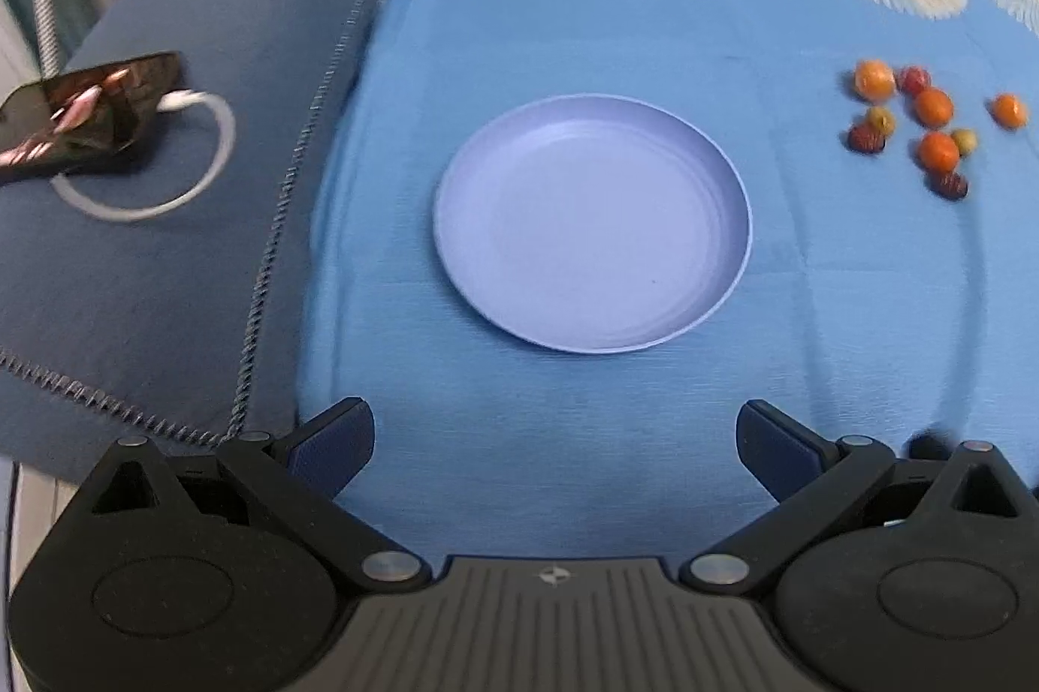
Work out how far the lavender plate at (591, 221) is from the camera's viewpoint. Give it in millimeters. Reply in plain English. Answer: The distance from the camera to the lavender plate at (591, 221) is 364mm.
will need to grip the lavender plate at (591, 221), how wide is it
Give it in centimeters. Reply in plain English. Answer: Side to side, the width of the lavender plate at (591, 221) is about 20.1cm.
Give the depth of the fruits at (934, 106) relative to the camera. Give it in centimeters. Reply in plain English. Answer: From the viewpoint of this photo, the fruits at (934, 106) is 39.5cm away.
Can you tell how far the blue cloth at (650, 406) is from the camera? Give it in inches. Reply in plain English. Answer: In this image, the depth of the blue cloth at (650, 406) is roughly 12.0in.
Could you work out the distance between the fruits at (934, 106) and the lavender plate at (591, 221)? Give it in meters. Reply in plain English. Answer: A straight line from the fruits at (934, 106) to the lavender plate at (591, 221) would be 0.329m long.
